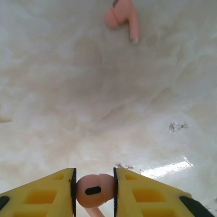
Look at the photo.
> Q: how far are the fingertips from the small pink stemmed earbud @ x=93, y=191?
about 1.0 cm
